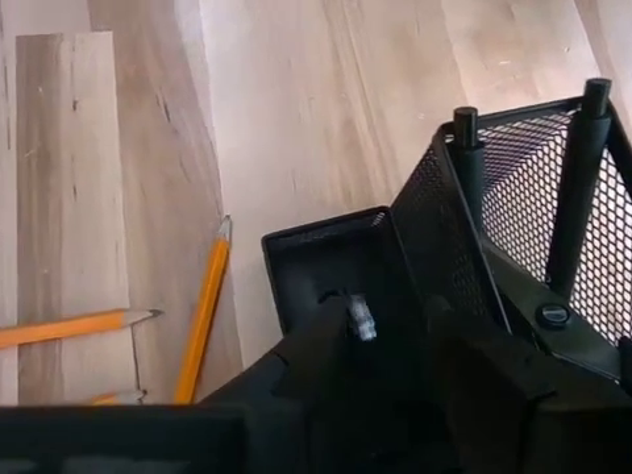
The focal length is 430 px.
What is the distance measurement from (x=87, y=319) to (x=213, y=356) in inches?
2.15

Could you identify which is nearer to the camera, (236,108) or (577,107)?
(577,107)

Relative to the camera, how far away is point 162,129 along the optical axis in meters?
0.214

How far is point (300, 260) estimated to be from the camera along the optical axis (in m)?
0.183

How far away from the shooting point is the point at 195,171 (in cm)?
20.9

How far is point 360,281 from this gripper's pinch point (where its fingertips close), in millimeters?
78

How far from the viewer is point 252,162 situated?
0.211 metres

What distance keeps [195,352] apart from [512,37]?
242 mm

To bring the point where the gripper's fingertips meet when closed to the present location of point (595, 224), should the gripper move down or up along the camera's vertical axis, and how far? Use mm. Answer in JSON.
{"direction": "up", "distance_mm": 22}

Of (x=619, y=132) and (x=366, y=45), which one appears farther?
(x=366, y=45)

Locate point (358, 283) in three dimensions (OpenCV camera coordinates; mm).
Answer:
(19, 20, 186)

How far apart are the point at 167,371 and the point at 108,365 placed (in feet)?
0.079

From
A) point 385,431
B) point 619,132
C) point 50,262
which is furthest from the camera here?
point 50,262

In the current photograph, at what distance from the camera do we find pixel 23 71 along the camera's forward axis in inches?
8.53

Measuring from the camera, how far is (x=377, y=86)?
22.7 centimetres

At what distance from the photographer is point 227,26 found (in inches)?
9.05

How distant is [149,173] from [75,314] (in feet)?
0.228

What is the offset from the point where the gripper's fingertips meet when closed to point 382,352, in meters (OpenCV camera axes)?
(0.008, 0.030, 0.072)

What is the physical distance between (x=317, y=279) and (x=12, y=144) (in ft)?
0.507

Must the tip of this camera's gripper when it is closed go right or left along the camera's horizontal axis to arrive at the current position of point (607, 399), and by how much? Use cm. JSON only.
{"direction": "right", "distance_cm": 1.9}

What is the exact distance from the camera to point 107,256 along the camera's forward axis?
0.197 m

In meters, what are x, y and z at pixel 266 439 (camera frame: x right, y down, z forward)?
(-0.005, 0.019, 0.040)

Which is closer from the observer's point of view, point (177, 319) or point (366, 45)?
point (177, 319)

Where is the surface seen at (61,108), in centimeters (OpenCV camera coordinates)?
(-12.1, -6.1, 21.3)

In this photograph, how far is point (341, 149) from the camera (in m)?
0.217

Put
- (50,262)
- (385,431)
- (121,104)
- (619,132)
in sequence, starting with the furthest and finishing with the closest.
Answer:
(121,104), (50,262), (385,431), (619,132)

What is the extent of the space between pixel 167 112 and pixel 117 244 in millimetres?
69
